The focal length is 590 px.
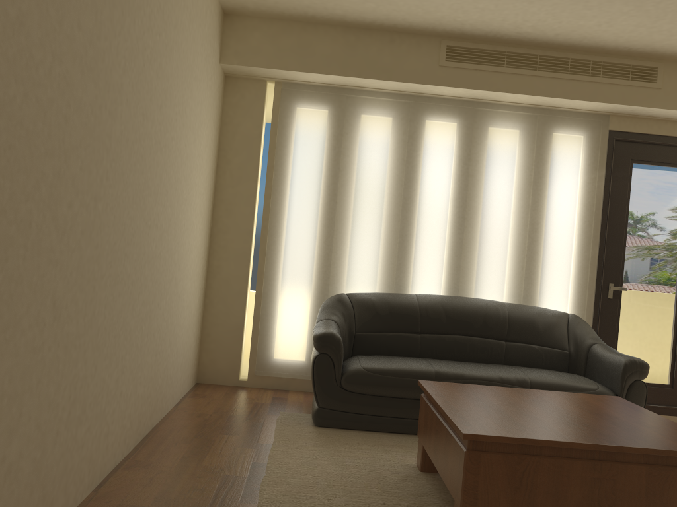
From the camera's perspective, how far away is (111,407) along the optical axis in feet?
9.12

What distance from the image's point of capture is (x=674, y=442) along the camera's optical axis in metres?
2.50

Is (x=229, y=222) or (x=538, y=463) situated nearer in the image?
(x=538, y=463)

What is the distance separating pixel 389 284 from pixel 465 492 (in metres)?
2.69

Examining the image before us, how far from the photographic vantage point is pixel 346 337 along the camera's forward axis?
4489 mm

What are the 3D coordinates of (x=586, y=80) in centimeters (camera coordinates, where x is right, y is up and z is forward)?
(201, 140, 475)

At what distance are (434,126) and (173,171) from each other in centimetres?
240

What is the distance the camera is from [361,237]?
4.96m

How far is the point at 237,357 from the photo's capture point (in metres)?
4.93

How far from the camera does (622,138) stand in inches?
199

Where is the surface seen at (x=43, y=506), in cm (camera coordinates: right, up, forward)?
(-107, -92, 213)

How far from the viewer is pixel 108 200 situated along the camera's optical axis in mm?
2498

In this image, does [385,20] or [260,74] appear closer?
[385,20]

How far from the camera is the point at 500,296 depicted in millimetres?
5000

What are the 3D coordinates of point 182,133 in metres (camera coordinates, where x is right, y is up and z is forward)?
(-0.97, 0.75, 3.65)

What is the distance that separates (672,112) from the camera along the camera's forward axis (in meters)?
4.85

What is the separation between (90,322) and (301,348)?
2.66 meters

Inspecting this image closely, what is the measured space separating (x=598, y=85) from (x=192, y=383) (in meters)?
4.09

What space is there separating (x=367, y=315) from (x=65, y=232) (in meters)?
2.80

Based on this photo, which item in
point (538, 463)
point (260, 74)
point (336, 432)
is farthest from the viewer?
point (260, 74)

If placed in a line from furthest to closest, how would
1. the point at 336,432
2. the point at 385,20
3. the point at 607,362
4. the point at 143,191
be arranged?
the point at 385,20 → the point at 607,362 → the point at 336,432 → the point at 143,191

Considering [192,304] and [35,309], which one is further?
[192,304]

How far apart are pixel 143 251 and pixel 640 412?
2.72 metres
